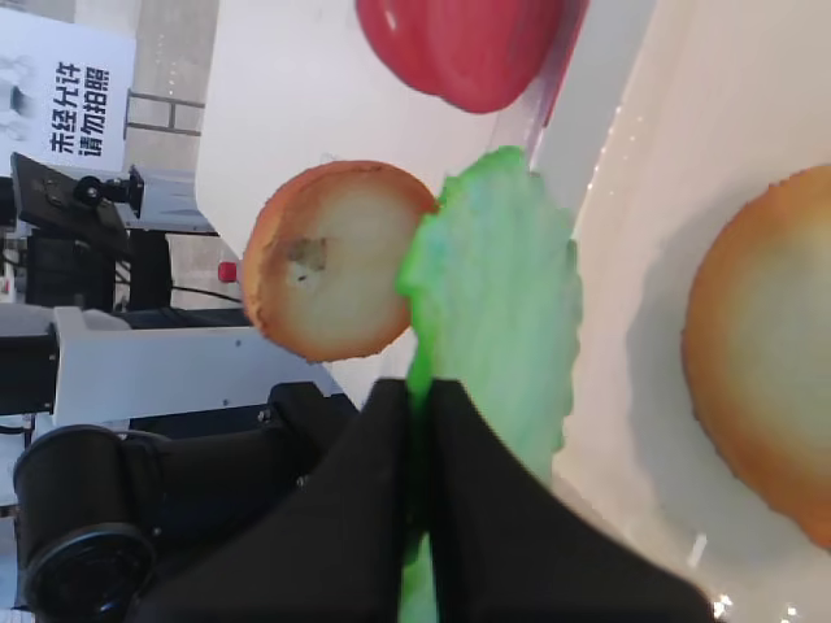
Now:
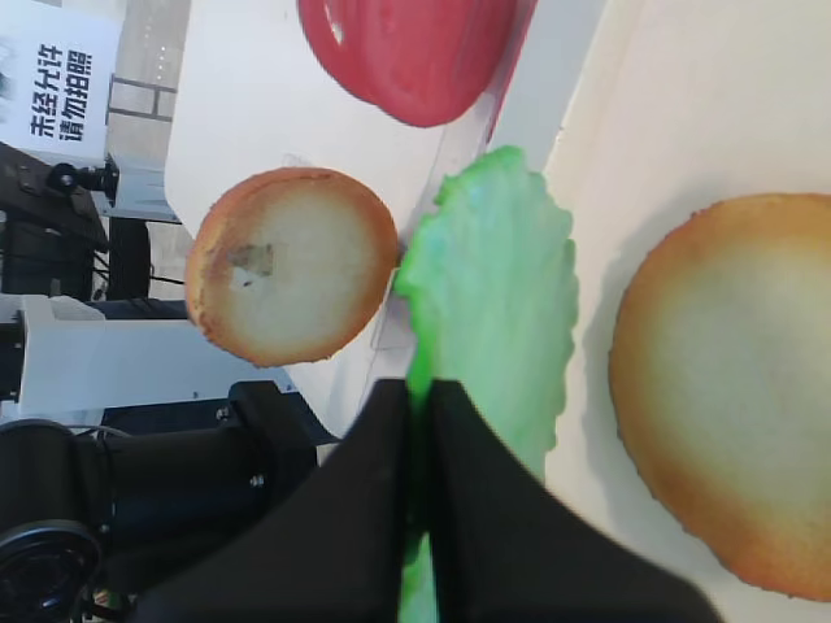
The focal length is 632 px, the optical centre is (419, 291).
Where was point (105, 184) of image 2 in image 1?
[131, 196]
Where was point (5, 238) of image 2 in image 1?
[29, 254]
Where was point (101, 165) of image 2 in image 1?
[126, 177]
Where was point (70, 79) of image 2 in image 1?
[88, 96]
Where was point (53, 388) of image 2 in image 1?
[87, 398]
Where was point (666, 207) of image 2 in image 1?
[737, 182]
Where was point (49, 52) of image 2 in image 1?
[68, 70]
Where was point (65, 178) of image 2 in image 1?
[91, 191]
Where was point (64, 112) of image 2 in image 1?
[83, 128]
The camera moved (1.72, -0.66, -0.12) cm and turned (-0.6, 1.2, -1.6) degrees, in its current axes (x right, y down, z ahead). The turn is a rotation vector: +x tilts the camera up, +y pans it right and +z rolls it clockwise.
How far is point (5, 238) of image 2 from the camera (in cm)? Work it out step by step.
Match in image 1: (29, 254)
Lens distortion: small
Without the rotation = (29, 254) rotated by (0.6, -1.2, 1.6) degrees = (11, 236)
Parallax in x = 11 - 5 = 6 px, too small to triangulate
Estimated depth ≈ 203.8 cm
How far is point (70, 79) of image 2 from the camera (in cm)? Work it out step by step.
Match in image 1: (88, 96)
Lens distortion: small
Without the rotation = (88, 96) rotated by (0.6, -1.2, 1.6) degrees = (76, 77)
Parallax in x = 76 - 70 = 6 px, too small to triangulate
Estimated depth ≈ 205.4 cm
